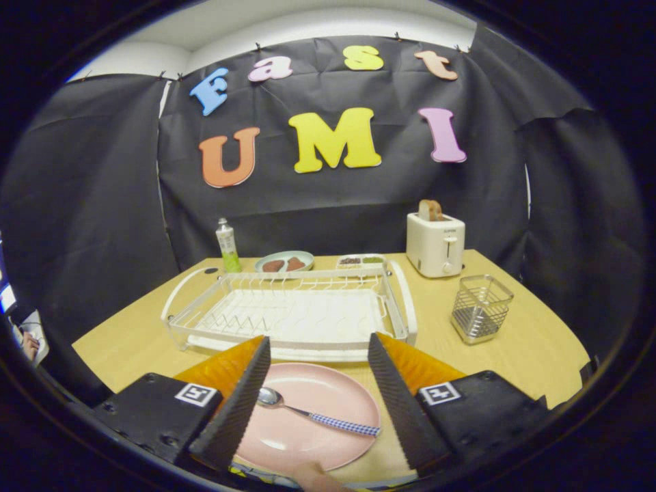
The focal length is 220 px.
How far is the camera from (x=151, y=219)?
77.3 cm

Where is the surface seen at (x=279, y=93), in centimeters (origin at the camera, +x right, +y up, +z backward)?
(-21.9, 82.2, -76.1)

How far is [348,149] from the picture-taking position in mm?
818

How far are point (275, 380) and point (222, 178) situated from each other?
933 millimetres

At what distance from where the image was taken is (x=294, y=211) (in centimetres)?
88.6

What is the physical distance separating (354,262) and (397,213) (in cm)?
30.4

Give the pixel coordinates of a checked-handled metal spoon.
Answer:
[344, 425]

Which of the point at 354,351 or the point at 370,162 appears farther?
the point at 370,162

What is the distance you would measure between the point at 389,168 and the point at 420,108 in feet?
1.27

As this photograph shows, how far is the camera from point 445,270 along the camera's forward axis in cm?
53.2

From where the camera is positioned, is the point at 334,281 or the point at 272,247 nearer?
the point at 334,281

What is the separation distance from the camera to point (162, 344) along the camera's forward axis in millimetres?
308

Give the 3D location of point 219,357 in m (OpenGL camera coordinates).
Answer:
(-0.062, -0.073, -0.099)

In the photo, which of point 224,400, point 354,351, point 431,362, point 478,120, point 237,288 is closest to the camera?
point 224,400

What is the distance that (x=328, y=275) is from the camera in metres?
0.51

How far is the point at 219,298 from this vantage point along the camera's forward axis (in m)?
0.51

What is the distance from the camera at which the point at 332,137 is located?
2.660 ft

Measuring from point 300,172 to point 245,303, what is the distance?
2.079ft
